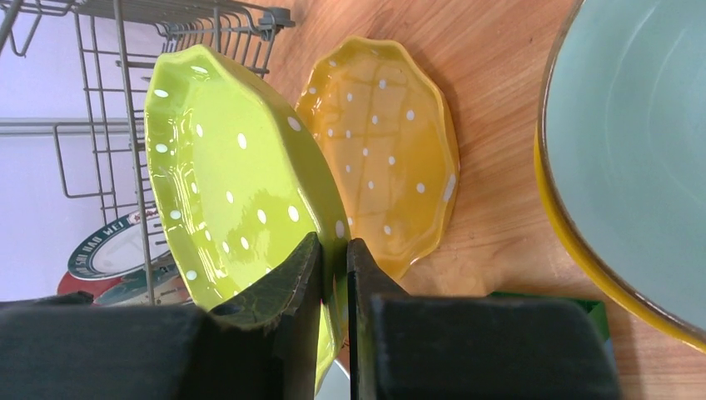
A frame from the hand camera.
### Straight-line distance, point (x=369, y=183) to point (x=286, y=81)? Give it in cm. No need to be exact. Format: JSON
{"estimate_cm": 18}

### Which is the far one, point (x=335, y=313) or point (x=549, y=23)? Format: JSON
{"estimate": "point (x=549, y=23)"}

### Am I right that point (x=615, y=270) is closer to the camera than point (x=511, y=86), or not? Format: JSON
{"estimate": true}

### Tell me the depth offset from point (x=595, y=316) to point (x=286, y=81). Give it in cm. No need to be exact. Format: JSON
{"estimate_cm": 22}

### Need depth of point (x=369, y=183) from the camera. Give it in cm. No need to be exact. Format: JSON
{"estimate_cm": 30}

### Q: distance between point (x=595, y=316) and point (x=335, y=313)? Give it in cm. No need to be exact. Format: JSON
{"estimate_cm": 14}

